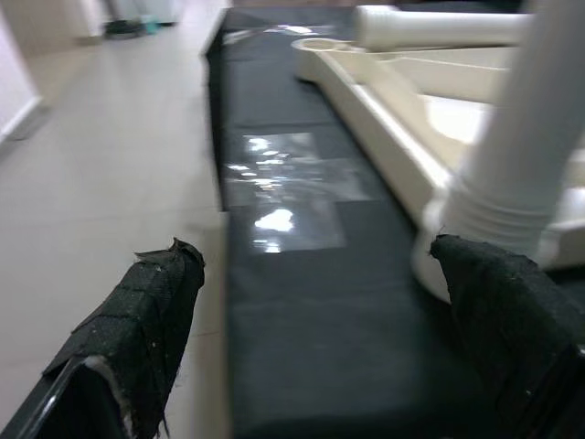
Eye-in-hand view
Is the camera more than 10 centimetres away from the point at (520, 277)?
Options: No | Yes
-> No
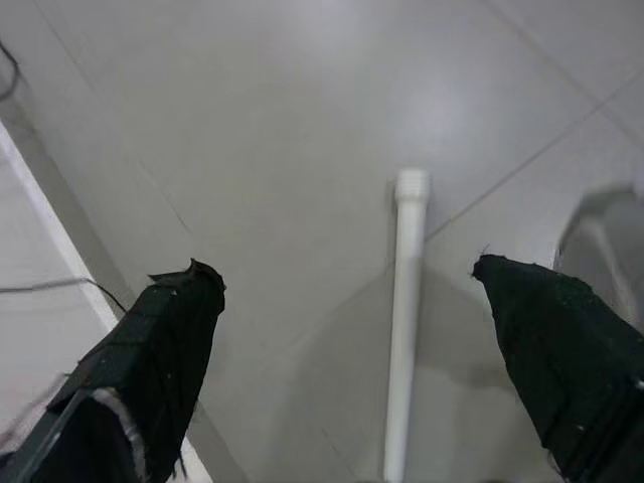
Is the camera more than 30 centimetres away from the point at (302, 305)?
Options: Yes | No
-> Yes
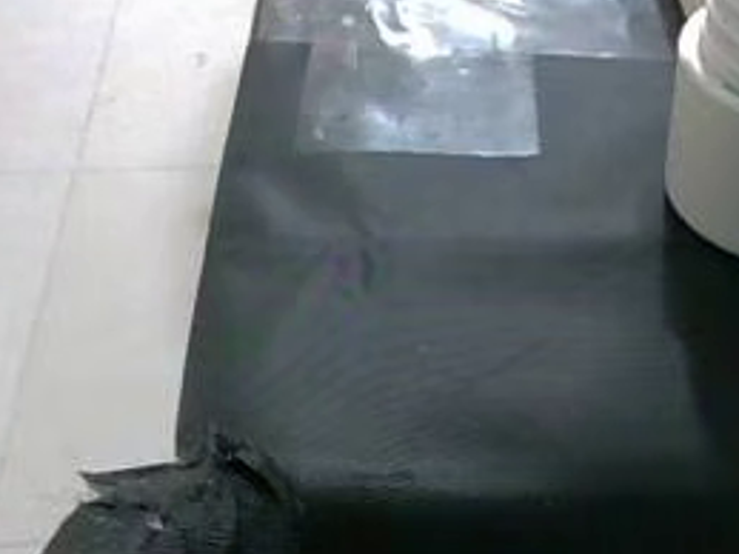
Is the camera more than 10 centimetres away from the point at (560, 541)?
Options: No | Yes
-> Yes
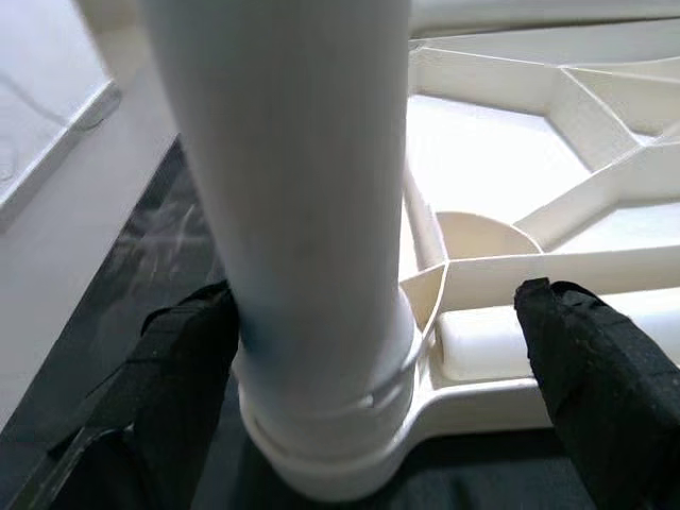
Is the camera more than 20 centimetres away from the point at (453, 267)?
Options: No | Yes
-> No
